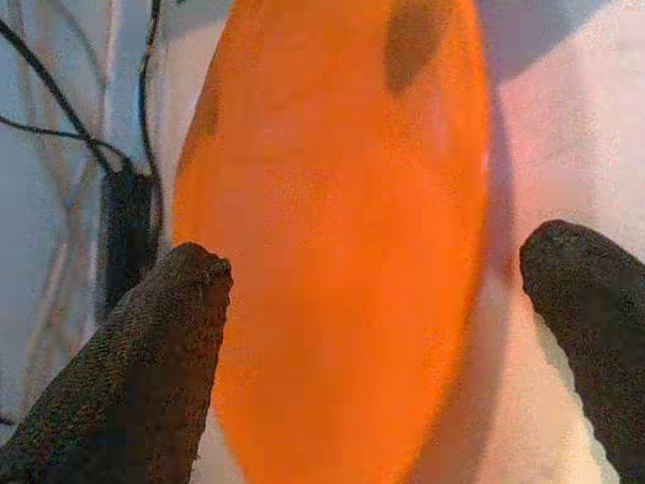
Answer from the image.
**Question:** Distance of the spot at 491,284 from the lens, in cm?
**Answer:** 11.1 centimetres

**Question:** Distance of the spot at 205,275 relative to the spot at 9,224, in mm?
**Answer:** 391 millimetres

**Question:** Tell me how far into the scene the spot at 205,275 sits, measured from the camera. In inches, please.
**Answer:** 3.6 inches

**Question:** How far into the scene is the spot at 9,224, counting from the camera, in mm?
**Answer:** 407 millimetres

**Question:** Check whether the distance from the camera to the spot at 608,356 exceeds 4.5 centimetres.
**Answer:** yes

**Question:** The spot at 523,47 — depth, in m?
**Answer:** 0.108 metres

